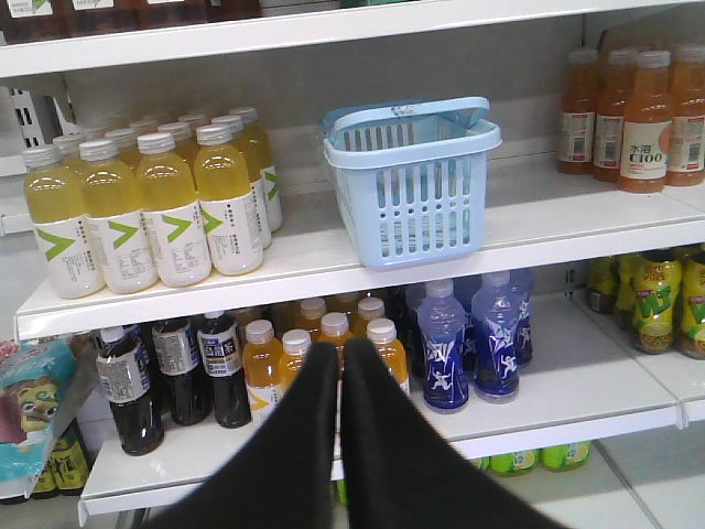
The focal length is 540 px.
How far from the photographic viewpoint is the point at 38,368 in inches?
35.47

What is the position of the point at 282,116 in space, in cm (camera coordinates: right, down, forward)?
(-10.0, -22.2, 94.6)

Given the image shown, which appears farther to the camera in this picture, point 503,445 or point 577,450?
point 577,450

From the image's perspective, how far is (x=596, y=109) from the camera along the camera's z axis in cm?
86.8

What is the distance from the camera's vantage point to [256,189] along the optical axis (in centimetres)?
72.0

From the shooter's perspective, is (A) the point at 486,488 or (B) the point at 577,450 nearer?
(A) the point at 486,488

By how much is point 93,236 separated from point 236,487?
646 mm

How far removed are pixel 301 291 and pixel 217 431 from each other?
13.03 inches

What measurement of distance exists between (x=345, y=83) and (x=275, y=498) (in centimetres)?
92.6

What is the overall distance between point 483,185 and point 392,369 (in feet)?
0.95

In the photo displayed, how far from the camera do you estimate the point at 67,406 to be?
0.88m

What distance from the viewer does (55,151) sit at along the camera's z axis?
63.6 cm

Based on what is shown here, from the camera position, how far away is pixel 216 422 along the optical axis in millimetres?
880

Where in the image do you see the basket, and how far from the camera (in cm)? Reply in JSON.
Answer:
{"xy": [413, 182], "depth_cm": 60.6}

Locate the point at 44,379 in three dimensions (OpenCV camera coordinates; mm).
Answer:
(-472, 218, 873)

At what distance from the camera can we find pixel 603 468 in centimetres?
103.1

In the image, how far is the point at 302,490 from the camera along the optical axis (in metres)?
0.07

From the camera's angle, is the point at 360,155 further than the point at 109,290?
No
